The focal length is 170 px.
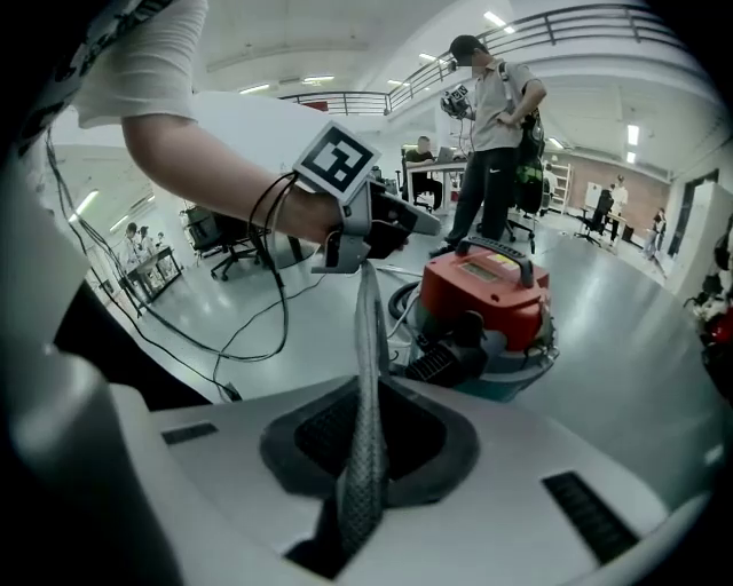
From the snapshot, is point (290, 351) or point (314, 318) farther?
point (314, 318)

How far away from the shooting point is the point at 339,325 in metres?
0.811

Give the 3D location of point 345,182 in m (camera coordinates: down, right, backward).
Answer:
(-0.103, -0.025, -0.149)

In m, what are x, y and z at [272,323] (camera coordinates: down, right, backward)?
(0.187, -0.549, -0.863)

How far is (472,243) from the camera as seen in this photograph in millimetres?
266

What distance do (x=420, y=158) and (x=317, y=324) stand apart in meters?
2.772

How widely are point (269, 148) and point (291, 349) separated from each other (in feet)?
12.386

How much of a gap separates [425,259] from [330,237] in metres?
1.168

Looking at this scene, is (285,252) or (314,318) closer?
(314,318)

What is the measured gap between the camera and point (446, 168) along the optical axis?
168.9 cm

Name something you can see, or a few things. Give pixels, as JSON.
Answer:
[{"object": "floor", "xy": [641, 309]}]

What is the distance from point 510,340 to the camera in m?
0.190

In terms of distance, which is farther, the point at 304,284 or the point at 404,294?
the point at 304,284

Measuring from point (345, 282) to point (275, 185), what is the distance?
97.0 cm

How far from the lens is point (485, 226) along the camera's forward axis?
96.1cm

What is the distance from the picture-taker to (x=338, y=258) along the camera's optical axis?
0.204 meters

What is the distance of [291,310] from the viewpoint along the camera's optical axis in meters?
0.939

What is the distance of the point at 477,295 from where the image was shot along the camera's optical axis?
200mm
